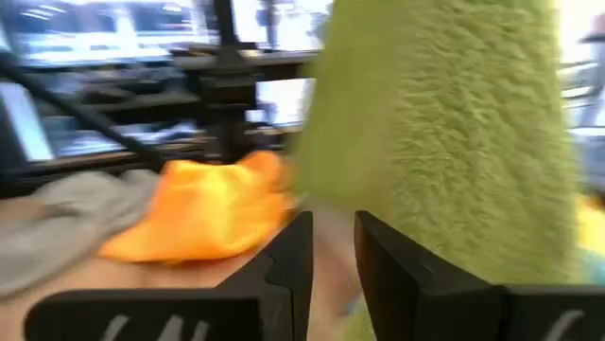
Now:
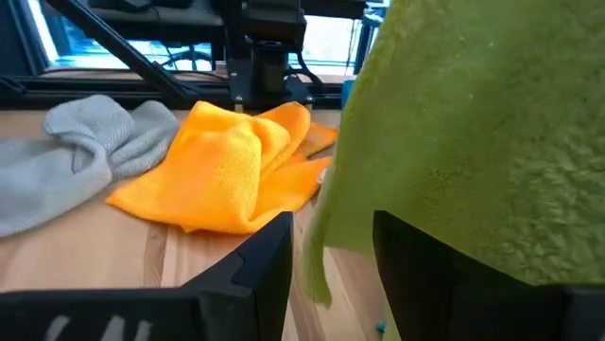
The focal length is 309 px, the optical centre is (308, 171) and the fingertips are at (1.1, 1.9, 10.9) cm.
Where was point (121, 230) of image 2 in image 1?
[114, 275]
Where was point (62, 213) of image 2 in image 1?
[59, 269]
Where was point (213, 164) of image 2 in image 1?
[192, 206]
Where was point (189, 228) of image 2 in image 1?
[176, 261]
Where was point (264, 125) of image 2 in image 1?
[236, 171]
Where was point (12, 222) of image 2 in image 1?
[13, 282]
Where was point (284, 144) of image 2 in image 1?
[255, 183]
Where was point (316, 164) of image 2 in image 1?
[282, 194]
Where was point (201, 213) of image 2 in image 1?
[186, 247]
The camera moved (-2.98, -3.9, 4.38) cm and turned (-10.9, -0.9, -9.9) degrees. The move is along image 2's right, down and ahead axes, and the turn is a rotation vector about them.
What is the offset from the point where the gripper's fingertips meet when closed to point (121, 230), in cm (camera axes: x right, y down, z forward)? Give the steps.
In image 1: (114, 275)
Lens distortion: small
Corrected for the turn = (114, 275) rotated by (10.9, 0.9, 9.9) degrees = (118, 180)
Disparity in y = 180 - 230 = -50 px
Pixels from centre = 180 - 171 = 9 px
Depth = (focal length × move down - pixels from centre × move ahead) / disparity = (309 × (-3.9) - 9 × 4.38) / (-50) = (-1205.1 - 39.42) / (-50) = -1244.52 / (-50) = 24.9 cm
Right of the camera ≈ -15.2 cm
Down from the camera ≈ 4.8 cm
From the fingertips = (right, down, depth) - fingertips = (-15.2, 4.8, 24.9) - (1.1, 1.9, 10.9) = (-16.3, 2.9, 14.0) cm
Would closing now pinch that exact spot? no
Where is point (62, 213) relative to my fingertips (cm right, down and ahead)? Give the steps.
In image 1: (59, 269)
Lens distortion: small
Corrected for the turn = (59, 269) rotated by (10.9, 0.9, 9.9) degrees = (66, 165)
Disparity in y = 165 - 213 = -48 px
Pixels from centre = 165 - 171 = -6 px
Depth = (focal length × move down - pixels from centre × move ahead) / disparity = (309 × (-3.9) - (-6) × 4.38) / (-48) = (-1205.1 - (-26.28)) / (-48) = -1178.82 / (-48) = 24.6 cm
Right of the camera ≈ -19.8 cm
Down from the camera ≈ 3.4 cm
From the fingertips = (right, down, depth) - fingertips = (-19.8, 3.4, 24.6) - (1.1, 1.9, 10.9) = (-20.9, 1.5, 13.7) cm
Would closing now pinch that exact spot? no
